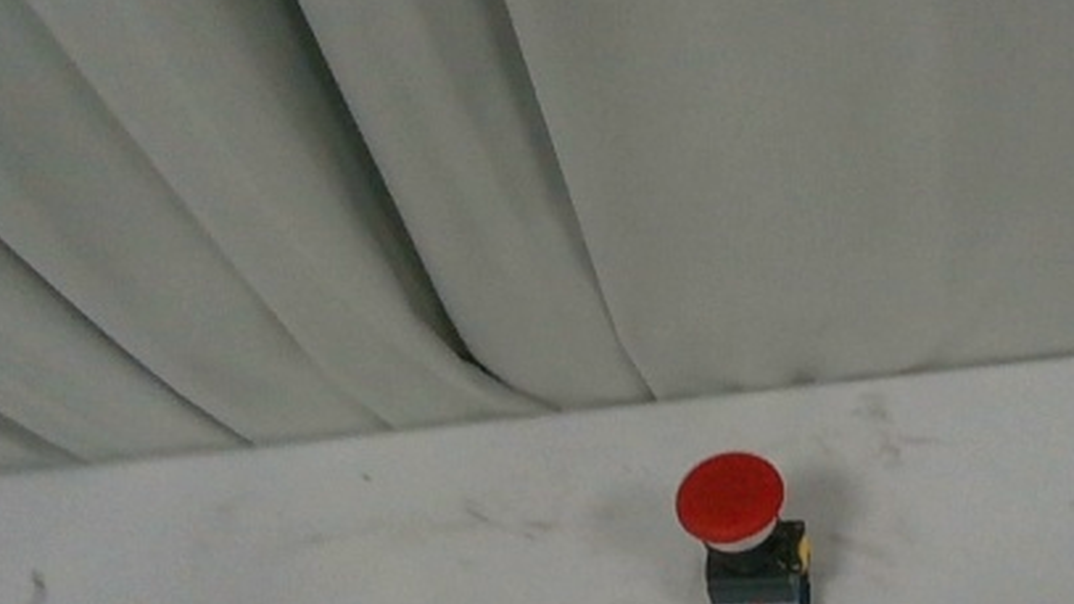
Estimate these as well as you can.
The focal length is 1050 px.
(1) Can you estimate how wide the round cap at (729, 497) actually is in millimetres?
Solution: 37 millimeters
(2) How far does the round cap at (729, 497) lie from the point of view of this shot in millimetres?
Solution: 362 millimeters
